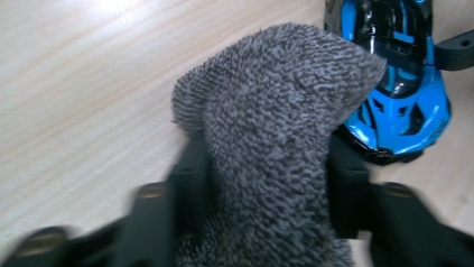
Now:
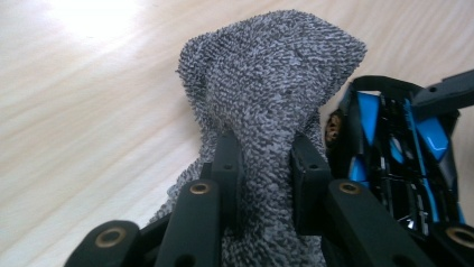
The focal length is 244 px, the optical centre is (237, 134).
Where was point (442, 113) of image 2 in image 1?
moved
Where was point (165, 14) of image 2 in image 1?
out of view
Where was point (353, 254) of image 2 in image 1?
on the gripper
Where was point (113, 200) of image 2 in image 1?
[160, 16]
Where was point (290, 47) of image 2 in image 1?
moved
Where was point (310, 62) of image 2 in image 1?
moved
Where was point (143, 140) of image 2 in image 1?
out of view
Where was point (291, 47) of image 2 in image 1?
moved
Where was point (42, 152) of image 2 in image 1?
out of view
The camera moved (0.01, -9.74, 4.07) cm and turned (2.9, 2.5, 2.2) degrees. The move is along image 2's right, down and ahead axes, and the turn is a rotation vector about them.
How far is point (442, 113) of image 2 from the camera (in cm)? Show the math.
Match in image 1: it moved, so can't triangulate
Depth by eye ≈ 13.3 cm
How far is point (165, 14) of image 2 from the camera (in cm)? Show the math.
Match in image 1: out of view, so can't triangulate
Depth by eye ≈ 17.4 cm
